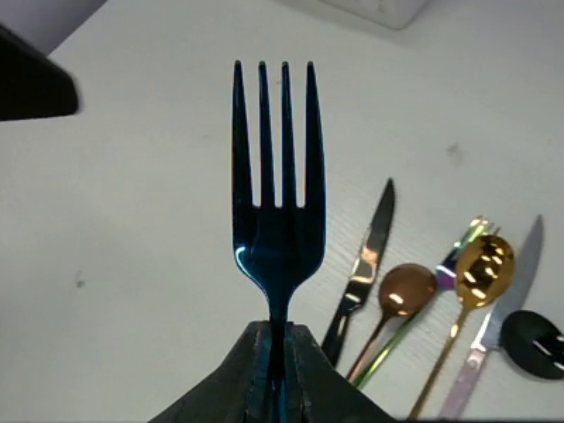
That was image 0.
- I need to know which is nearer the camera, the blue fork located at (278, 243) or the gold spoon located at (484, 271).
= blue fork
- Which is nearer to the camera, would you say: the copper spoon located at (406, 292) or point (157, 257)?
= copper spoon located at (406, 292)
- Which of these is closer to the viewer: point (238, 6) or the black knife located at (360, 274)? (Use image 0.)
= black knife located at (360, 274)
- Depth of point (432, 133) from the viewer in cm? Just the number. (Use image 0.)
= 49.5
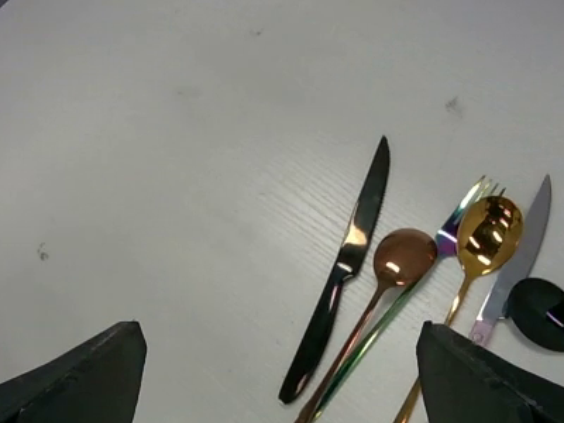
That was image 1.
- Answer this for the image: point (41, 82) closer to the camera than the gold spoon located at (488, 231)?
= No.
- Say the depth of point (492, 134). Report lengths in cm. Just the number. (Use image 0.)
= 47.9
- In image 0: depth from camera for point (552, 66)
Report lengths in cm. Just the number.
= 49.8
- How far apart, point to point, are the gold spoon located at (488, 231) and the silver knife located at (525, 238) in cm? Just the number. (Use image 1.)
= 3.2
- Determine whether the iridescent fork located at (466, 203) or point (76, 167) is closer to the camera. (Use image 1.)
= iridescent fork located at (466, 203)
